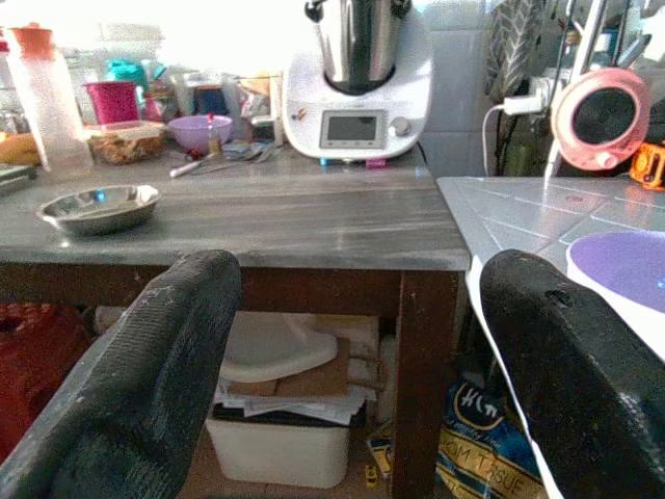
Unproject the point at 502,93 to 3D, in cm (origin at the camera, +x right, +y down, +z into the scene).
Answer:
(33.1, -31.1, 83.4)

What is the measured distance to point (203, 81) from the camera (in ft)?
3.354

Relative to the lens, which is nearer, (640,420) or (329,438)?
(640,420)

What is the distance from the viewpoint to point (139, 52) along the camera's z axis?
1026 millimetres

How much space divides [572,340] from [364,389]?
86.3 cm

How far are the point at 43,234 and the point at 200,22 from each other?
708 mm

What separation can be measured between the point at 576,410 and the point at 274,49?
3.533 feet

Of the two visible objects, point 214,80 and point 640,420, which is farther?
point 214,80

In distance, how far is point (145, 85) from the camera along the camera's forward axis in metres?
1.031

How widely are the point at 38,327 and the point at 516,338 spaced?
932 millimetres

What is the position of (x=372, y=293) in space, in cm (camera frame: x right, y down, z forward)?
(4.1, 4.9, 47.2)

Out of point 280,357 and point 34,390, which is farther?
point 280,357

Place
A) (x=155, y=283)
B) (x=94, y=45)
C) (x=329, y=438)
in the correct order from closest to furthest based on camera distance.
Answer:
(x=155, y=283)
(x=329, y=438)
(x=94, y=45)

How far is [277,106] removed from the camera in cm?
99.3

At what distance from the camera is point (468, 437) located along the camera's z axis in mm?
822

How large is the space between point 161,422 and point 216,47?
1110 millimetres

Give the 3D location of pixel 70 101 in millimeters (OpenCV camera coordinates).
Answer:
(-460, -257, 726)

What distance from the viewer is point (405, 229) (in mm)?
492

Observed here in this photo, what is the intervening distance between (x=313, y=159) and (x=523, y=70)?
44.2 centimetres

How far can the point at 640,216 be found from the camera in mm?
522

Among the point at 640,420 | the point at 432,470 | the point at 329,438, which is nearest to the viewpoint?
the point at 640,420

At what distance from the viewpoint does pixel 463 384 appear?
921mm

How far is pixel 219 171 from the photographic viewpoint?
779 mm
